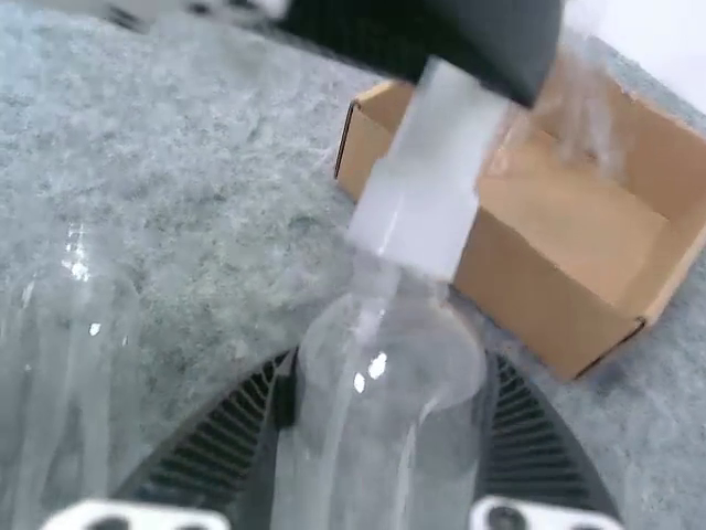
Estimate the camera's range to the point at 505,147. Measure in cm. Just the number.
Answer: 33
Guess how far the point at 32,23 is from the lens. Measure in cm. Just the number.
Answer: 30
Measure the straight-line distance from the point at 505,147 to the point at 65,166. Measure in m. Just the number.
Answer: 0.25
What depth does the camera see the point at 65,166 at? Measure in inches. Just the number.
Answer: 9
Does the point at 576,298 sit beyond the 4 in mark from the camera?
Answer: yes
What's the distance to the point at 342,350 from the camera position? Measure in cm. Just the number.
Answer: 11
